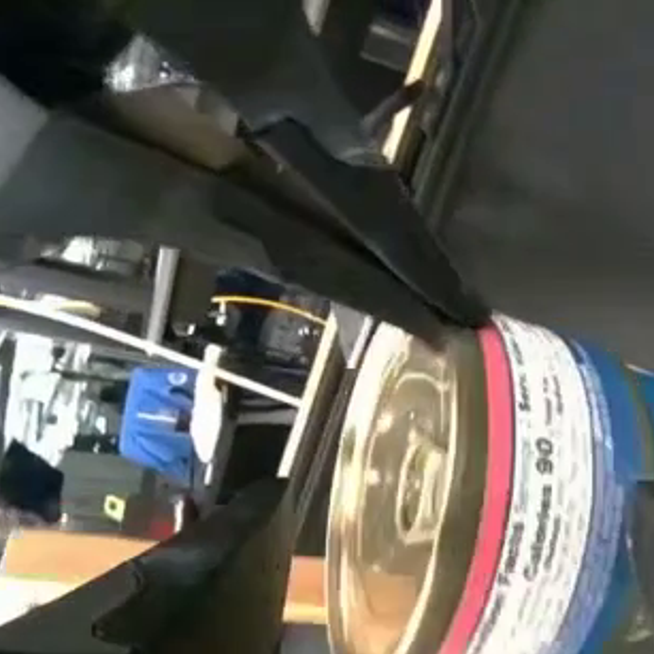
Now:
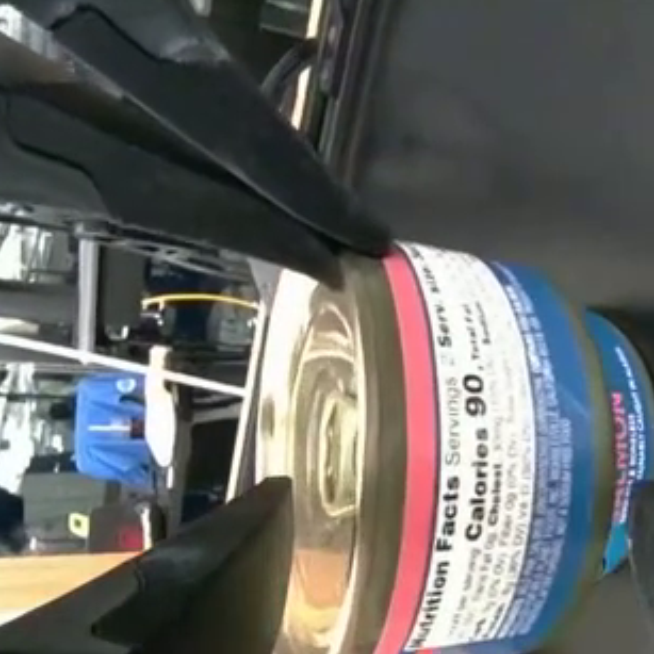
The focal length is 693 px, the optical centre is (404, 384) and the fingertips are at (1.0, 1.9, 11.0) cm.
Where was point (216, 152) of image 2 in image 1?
[363, 234]
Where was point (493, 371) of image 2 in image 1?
[562, 437]
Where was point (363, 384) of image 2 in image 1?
[453, 437]
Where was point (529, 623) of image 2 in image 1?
out of view
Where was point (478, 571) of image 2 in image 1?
[529, 608]
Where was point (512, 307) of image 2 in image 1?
[583, 383]
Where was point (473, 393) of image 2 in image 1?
[544, 454]
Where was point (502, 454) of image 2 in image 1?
[562, 510]
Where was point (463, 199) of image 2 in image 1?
[546, 248]
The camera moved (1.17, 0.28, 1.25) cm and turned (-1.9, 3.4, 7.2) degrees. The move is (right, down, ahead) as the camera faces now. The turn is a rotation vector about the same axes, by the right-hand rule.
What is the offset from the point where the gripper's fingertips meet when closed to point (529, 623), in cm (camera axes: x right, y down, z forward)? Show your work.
Same point in image 1: out of view, so can't triangulate
Estimated depth ≈ 11.1 cm
Right of the camera = (x - centre x) * depth / focal length = (529 - 404) * 11.1 / 693 = 2.0 cm
Down from the camera = (y - centre y) * depth / focal length = (623 - 384) * 11.1 / 693 = 3.8 cm
Offset = (right, down, depth) - fingertips = (2.0, 3.8, 11.1) - (1.0, 1.9, 11.0) = (1.0, 1.9, 0.1) cm
Between the fingers? no
